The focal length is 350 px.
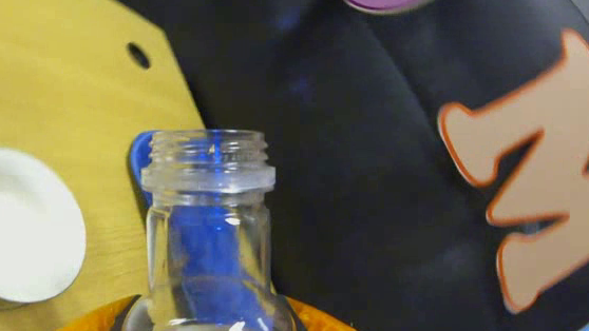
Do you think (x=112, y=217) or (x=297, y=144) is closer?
(x=112, y=217)

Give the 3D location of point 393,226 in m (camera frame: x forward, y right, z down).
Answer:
(0.531, 0.165, 0.111)

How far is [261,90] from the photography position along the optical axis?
59.7cm

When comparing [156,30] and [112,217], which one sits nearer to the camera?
[112,217]

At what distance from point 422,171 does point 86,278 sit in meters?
0.488

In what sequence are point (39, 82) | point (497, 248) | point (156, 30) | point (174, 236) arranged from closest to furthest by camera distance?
1. point (174, 236)
2. point (39, 82)
3. point (497, 248)
4. point (156, 30)

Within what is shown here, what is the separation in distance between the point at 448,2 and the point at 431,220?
0.417m

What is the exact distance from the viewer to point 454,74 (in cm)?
50.2

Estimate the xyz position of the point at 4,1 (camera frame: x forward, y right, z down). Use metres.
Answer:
(0.251, -0.341, -0.237)

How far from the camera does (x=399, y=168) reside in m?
0.532

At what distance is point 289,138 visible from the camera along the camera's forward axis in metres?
0.598

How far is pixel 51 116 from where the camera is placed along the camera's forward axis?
0.880 feet

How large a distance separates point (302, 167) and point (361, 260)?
0.211 m

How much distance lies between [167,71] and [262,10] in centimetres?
21.5

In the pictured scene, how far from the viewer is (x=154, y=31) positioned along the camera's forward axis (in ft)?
1.905

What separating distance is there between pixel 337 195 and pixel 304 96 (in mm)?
202

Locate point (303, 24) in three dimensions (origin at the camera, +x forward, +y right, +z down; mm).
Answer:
(541, 26, -275)

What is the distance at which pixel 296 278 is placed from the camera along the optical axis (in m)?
0.593

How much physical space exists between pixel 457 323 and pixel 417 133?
371 millimetres

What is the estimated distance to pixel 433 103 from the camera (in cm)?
51.6

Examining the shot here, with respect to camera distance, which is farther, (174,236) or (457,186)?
(457,186)

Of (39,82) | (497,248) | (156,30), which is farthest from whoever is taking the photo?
(156,30)

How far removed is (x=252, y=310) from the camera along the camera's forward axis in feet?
0.346
